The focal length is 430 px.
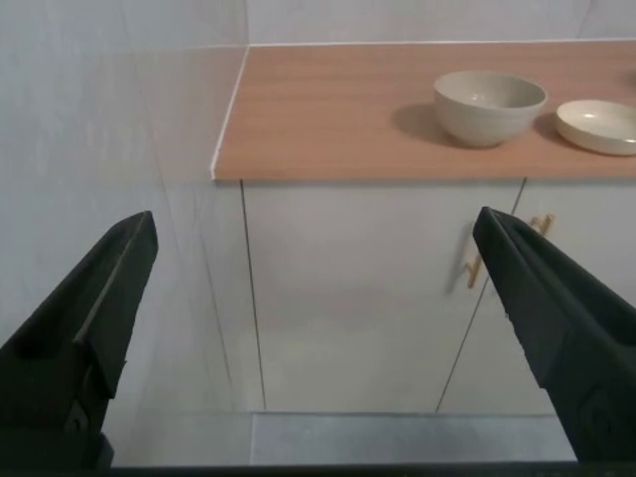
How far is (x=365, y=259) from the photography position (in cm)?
67.7

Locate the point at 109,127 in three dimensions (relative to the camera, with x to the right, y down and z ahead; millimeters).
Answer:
(-135, -72, 269)

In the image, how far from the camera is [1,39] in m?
0.17

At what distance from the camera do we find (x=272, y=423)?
3.501ft

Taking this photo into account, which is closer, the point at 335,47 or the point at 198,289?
the point at 198,289

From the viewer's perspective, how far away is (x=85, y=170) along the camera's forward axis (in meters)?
0.24

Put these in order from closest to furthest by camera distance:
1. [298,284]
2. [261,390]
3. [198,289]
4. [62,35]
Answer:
1. [62,35]
2. [198,289]
3. [298,284]
4. [261,390]

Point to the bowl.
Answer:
(489, 106)

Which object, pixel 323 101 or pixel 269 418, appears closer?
pixel 323 101

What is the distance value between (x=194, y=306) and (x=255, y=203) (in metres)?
0.17

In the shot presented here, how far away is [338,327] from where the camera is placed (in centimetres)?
79.1

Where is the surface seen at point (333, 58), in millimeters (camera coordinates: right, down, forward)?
(31, -385, 931)

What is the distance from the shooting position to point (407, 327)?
807mm

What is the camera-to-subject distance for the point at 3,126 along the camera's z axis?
0.17m

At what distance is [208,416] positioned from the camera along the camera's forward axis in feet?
1.89

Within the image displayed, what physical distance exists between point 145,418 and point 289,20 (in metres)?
0.90

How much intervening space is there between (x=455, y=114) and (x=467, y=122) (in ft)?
0.06

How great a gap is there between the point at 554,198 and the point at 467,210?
12.2 centimetres
